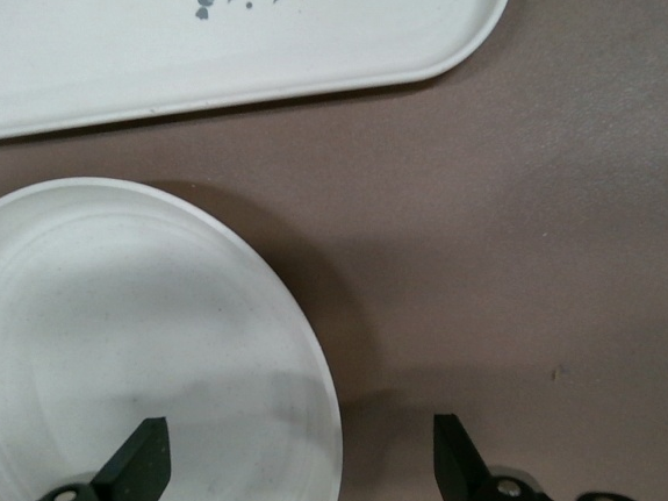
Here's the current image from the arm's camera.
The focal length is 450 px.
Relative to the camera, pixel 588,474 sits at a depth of seventeen centimetres.
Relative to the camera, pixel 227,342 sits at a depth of nineteen centimetres.
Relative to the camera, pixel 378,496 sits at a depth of nineteen centimetres.
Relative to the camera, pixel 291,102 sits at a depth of eighteen centimetres.
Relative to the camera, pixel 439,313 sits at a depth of eighteen centimetres.
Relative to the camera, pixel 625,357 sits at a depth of sixteen centimetres.
